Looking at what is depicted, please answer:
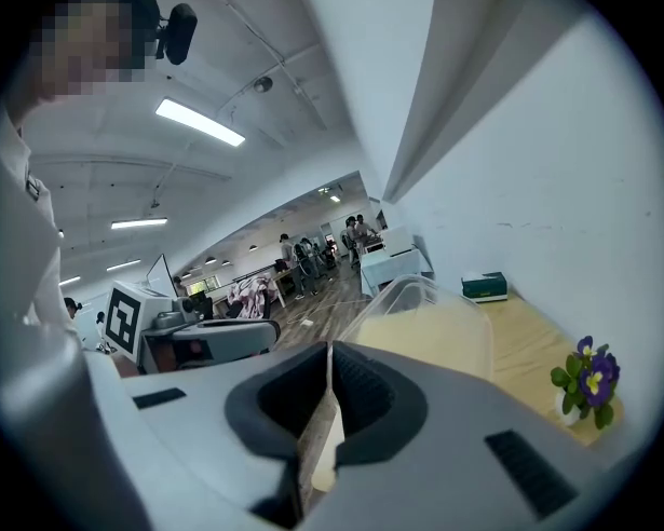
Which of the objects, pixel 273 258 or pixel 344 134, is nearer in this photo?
pixel 344 134

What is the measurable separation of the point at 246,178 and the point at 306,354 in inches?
156.78

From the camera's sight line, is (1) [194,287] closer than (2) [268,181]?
No

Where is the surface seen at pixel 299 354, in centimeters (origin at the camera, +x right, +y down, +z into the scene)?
(-1.8, 5.0, 8.5)

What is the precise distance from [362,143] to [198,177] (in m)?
3.506

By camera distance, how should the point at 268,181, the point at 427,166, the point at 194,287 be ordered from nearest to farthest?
the point at 427,166 → the point at 268,181 → the point at 194,287

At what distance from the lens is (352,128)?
7.828 ft

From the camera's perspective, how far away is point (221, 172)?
2.863m

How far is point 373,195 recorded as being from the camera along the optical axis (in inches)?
100.69

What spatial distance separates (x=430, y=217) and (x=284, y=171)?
9.242 feet

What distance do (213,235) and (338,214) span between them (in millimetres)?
3871

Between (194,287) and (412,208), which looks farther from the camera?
(194,287)

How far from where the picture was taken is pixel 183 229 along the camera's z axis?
12.284 feet

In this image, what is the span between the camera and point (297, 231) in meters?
5.402

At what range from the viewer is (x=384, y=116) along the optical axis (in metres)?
0.679

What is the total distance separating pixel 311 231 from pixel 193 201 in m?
3.713

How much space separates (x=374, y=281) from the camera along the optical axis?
1.594 meters

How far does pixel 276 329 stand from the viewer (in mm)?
152

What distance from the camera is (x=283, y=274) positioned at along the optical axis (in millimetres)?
4046

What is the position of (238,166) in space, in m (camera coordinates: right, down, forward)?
(-2.094, -2.203, 2.993)

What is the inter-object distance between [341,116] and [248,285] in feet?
10.005

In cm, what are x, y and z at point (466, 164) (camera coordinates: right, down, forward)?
(53.0, -39.3, 46.7)

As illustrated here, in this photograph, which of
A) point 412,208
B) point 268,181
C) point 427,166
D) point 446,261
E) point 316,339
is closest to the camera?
point 427,166
